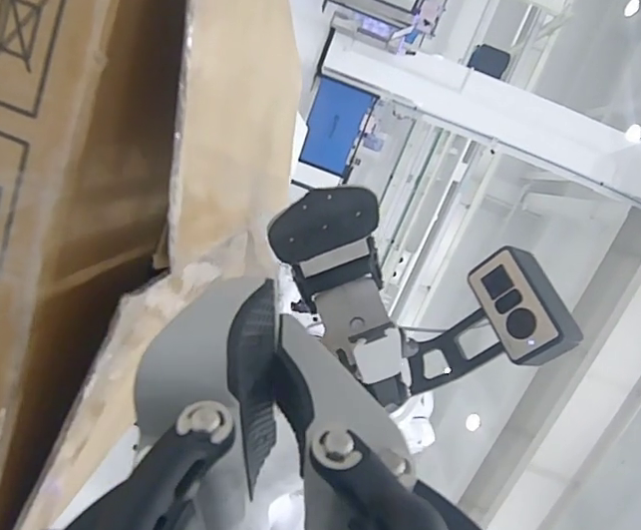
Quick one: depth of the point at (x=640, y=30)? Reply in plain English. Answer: It's 5.37 m away.
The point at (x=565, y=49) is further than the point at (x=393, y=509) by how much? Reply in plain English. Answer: Depth difference is 5.76 m.
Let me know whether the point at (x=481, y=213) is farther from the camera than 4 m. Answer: Yes
